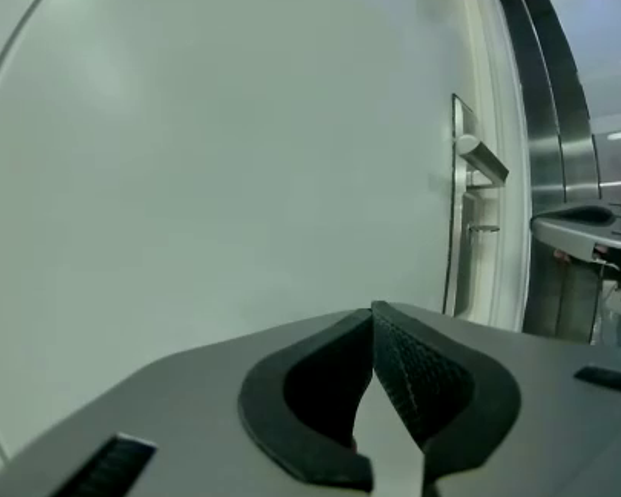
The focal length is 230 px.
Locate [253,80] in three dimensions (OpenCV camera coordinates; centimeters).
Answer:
(-4.4, -11.0, 13.3)

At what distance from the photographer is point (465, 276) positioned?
0.277m

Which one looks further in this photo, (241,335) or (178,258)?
(241,335)

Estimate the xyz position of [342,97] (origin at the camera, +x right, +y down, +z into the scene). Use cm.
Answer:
(2.2, -12.6, 16.6)

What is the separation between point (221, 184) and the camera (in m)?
0.139

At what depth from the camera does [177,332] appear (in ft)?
0.455

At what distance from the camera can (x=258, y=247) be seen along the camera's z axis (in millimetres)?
155

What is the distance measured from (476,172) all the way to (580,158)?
0.539m

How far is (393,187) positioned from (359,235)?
6.1 centimetres

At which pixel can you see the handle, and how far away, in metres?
(480, 160), 0.172 metres

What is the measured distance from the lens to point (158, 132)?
0.117 metres

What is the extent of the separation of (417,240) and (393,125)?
0.126 metres

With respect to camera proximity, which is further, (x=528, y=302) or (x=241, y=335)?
(x=528, y=302)

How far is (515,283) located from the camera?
29.8 centimetres

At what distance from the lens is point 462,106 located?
0.251 m

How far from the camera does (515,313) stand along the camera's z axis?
1.000 ft

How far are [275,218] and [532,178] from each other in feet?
2.143

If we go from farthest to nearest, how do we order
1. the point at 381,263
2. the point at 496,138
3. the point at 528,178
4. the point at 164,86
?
the point at 528,178
the point at 496,138
the point at 381,263
the point at 164,86
